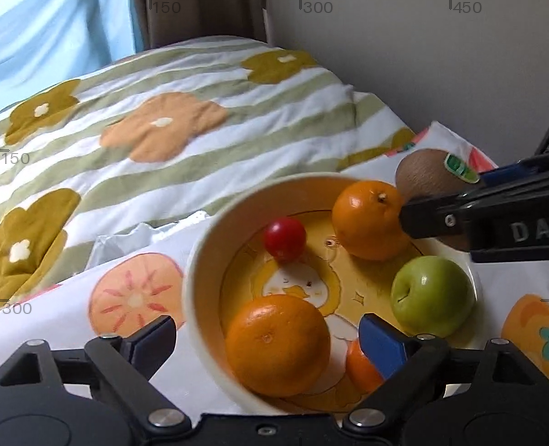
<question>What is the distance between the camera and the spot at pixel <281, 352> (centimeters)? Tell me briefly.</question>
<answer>It's 16.2 centimeters away.</answer>
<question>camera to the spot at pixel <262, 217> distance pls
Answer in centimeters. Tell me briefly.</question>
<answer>Roughly 26.5 centimeters.</answer>
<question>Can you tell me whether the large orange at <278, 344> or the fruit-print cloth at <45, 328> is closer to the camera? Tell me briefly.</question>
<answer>That would be the large orange.</answer>
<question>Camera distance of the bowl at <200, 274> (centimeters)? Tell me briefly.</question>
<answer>About 21.9 centimeters.</answer>
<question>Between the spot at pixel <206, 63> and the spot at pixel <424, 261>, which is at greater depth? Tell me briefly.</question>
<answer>Probably the spot at pixel <206, 63>.</answer>
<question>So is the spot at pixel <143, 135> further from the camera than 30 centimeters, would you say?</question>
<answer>Yes</answer>
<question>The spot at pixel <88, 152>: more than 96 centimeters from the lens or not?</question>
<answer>No</answer>
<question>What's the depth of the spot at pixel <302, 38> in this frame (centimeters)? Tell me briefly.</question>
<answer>Depth: 112.5 centimeters.</answer>
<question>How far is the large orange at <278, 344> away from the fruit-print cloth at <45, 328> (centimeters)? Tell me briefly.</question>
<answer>Straight line: 19.0 centimeters.</answer>
